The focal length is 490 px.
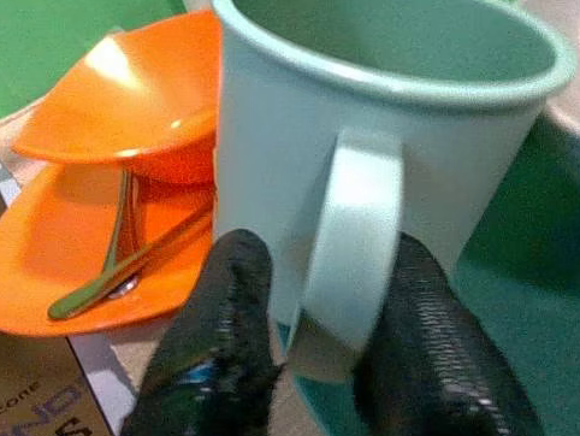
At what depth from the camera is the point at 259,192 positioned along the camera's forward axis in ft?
0.368

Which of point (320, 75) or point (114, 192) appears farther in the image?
point (114, 192)

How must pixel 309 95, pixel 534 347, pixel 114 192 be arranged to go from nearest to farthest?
pixel 309 95 < pixel 534 347 < pixel 114 192

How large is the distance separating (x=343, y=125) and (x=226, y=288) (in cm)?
3.7

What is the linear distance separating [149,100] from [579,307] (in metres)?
0.253

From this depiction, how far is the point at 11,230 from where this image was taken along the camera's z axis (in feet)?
0.860

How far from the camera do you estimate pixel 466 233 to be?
0.118m

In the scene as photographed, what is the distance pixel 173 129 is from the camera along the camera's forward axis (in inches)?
11.62

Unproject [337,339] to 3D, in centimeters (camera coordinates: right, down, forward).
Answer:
(0.7, 1.8, 7.2)

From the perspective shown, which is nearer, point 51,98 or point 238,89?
point 238,89

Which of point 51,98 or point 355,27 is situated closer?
point 355,27

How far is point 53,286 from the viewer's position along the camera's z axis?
0.715 ft

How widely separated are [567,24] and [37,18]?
44.3 centimetres

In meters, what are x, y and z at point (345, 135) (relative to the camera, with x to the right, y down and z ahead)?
(0.010, -0.014, 0.086)

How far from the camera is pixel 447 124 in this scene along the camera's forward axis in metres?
0.085

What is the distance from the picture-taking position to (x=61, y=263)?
233mm

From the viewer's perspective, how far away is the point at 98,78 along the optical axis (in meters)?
0.296

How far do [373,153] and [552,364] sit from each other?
0.298 feet

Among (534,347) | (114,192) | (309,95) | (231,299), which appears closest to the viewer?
(231,299)

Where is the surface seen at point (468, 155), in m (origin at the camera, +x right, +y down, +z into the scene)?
(0.034, -0.012, 0.092)

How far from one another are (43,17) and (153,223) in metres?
0.322

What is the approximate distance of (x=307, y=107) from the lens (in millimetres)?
90

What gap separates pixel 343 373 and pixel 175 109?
0.841ft
